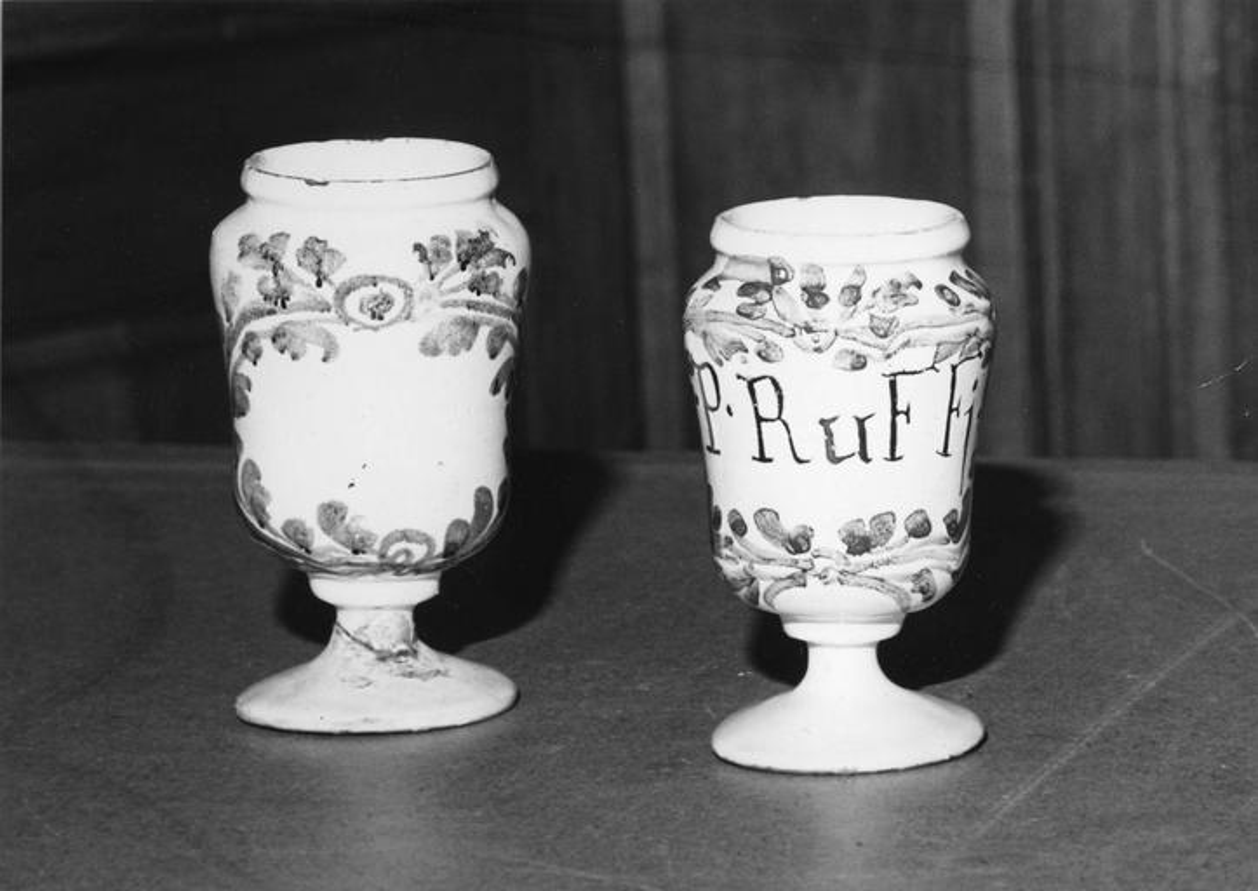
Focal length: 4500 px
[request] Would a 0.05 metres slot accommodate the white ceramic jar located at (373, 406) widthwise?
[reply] no
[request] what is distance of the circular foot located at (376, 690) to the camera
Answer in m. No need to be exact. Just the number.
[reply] 1.5
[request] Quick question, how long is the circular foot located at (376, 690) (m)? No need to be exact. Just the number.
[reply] 0.1
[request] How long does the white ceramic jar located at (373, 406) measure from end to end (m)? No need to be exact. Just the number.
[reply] 0.2
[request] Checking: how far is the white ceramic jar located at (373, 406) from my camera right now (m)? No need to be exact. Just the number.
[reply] 1.4
